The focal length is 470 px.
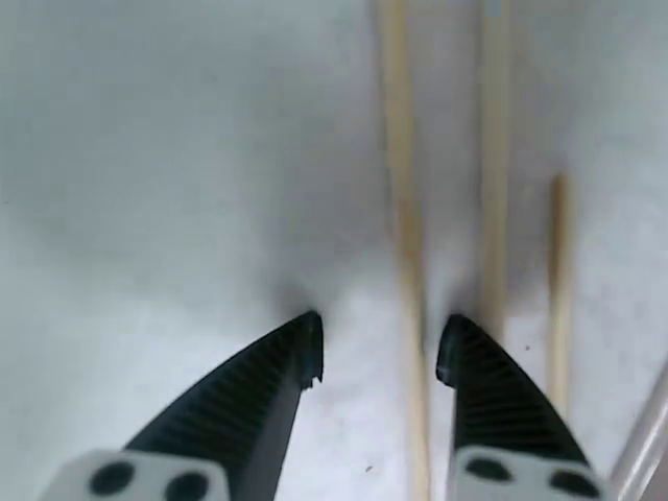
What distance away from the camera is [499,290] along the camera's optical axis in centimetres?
14.3

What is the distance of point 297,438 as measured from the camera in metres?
0.16

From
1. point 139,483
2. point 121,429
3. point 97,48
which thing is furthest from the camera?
point 121,429

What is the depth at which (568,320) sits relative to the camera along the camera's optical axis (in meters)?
0.15

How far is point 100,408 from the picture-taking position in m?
0.15

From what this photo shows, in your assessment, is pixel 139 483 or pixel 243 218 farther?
pixel 243 218

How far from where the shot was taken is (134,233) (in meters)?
0.13

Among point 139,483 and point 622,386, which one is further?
point 622,386

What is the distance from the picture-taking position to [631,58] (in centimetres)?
11.9

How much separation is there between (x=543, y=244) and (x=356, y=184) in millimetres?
59

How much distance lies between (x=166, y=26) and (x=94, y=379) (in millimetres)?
102

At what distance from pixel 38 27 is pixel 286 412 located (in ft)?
0.34

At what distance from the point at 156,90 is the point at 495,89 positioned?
8.4 centimetres

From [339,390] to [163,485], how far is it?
83mm

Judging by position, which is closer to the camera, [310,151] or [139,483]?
[139,483]

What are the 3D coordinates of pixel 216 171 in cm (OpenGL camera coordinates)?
(-3.3, 2.0, -12.1)

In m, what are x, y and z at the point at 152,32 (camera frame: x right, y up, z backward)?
(-0.044, 0.050, -0.108)

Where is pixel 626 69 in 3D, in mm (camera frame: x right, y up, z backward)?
(72, 46, -120)

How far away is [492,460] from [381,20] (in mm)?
96

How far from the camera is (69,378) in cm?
14.1

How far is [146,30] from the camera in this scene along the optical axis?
10.8cm

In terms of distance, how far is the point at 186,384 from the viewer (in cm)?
14.5

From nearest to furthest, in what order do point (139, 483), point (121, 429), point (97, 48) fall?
point (139, 483) → point (97, 48) → point (121, 429)
